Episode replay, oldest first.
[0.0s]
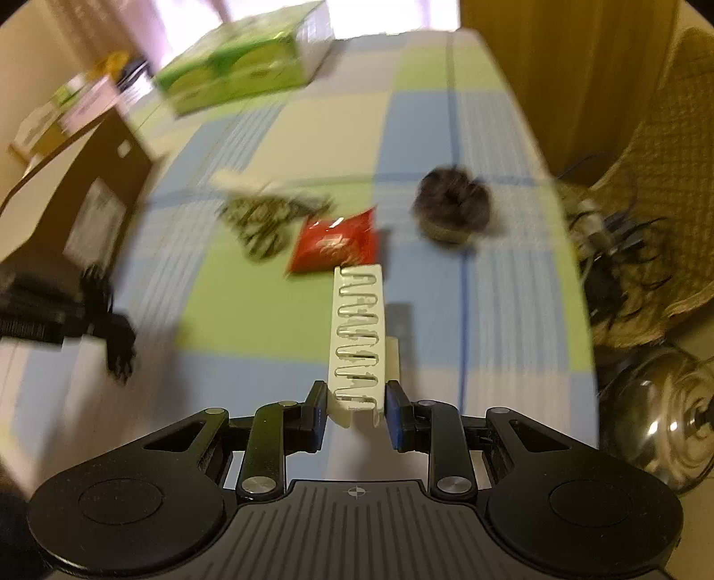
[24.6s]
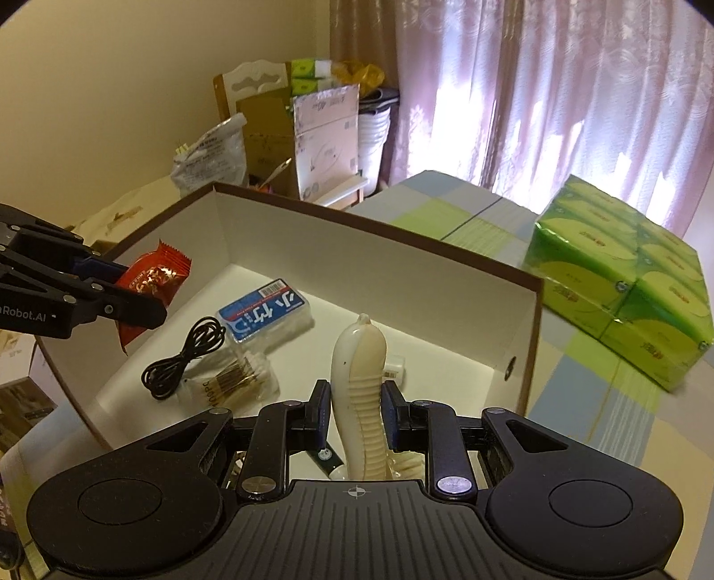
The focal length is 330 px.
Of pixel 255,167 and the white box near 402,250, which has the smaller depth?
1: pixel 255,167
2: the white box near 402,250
2
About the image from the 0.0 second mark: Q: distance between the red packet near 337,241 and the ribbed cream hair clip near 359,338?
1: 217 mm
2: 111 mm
2
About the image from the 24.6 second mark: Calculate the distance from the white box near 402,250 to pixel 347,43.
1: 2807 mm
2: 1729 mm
2
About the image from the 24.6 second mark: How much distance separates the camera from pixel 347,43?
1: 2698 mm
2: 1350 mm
2
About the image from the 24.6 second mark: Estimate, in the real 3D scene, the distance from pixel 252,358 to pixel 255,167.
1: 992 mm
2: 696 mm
1
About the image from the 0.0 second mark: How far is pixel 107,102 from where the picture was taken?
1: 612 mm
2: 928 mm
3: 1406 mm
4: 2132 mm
2
